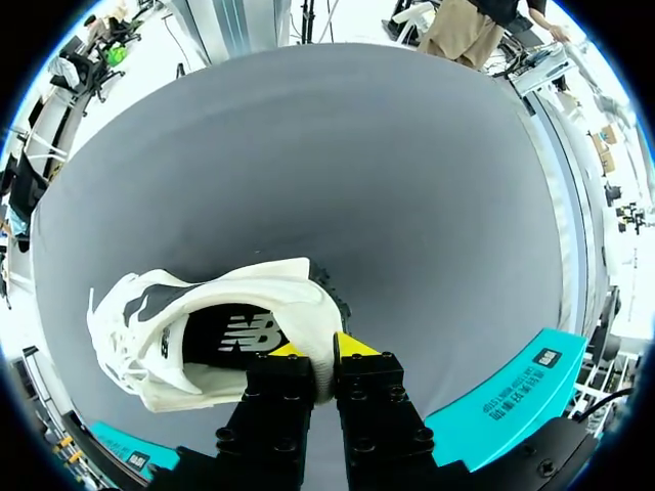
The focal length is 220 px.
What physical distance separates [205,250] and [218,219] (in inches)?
1.52

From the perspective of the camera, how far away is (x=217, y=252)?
0.223 meters

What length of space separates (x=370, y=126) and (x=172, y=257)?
0.305 m

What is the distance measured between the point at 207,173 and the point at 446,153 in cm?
33.1

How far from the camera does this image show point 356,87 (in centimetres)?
25.3

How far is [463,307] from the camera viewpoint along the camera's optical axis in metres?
0.250

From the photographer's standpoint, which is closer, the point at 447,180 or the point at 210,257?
the point at 210,257

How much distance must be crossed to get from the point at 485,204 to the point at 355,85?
270 millimetres

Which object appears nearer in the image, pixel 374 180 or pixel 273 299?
pixel 273 299

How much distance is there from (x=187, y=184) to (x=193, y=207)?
34mm

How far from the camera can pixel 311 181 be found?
9.37 inches

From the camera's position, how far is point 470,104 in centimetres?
28.1

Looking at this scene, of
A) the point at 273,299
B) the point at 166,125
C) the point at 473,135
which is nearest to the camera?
the point at 273,299

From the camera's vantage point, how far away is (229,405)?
0.210 metres

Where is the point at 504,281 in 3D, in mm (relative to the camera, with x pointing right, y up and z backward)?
(291, -51, -262)

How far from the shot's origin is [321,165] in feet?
0.789

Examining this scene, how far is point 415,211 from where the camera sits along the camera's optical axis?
0.817ft

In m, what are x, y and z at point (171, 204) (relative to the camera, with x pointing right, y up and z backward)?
(-0.196, 0.059, -0.219)

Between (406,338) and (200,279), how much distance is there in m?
0.258

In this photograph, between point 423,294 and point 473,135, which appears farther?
point 473,135

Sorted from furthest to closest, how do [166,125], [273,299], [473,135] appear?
1. [473,135]
2. [166,125]
3. [273,299]

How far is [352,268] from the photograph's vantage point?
0.778 ft

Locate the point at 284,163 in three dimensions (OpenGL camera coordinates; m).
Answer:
(-0.049, 0.102, -0.236)
